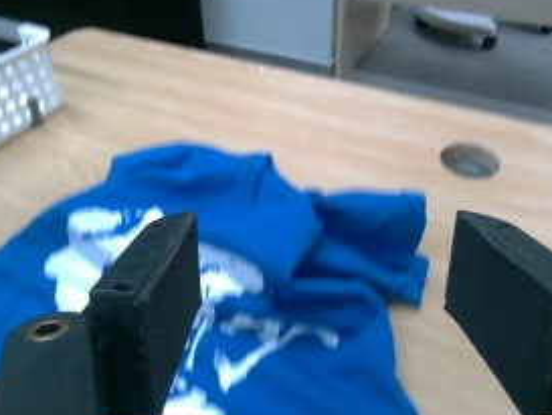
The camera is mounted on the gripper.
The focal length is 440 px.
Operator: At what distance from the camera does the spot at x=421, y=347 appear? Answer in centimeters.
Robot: 25.1 cm
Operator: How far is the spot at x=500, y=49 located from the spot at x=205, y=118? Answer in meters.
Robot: 1.635 m
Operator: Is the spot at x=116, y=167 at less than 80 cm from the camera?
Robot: Yes
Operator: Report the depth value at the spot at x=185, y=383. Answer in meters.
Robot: 0.238 m
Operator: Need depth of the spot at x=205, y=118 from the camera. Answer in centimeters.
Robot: 43.7 cm
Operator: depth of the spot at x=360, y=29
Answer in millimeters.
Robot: 1618 mm
